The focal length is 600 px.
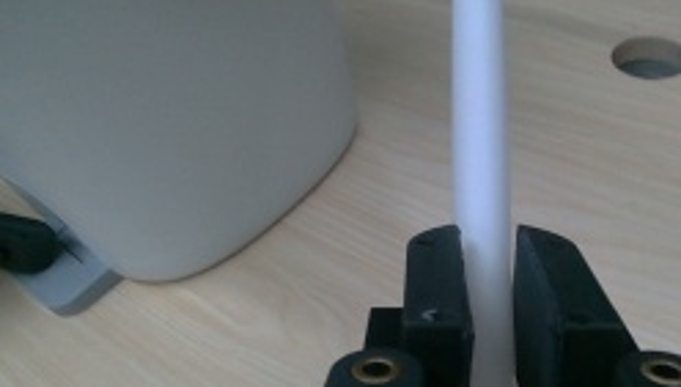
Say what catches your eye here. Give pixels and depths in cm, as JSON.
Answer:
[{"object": "bin", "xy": [122, 80], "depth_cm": 24.3}, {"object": "rod", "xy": [484, 135], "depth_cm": 12.1}]

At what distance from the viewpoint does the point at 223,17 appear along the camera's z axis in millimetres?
257

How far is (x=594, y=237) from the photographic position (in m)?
0.279

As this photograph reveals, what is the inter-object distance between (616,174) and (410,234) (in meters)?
0.116

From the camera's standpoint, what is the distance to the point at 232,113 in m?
0.282

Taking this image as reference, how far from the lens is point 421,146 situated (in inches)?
13.88

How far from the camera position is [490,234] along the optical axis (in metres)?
0.108

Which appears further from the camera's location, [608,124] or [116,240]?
[608,124]

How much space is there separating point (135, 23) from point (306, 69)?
93 millimetres

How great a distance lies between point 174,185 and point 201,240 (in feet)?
0.120

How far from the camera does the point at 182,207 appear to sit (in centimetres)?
29.1

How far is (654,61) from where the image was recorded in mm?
384

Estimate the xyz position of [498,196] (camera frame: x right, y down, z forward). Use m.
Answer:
(0.031, 0.001, 0.114)

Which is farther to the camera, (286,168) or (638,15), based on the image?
(638,15)

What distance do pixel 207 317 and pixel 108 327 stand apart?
0.167 feet

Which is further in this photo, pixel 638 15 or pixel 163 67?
pixel 638 15

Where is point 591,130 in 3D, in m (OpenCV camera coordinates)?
(0.145, -0.037, 0.331)

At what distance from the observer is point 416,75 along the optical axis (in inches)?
15.93
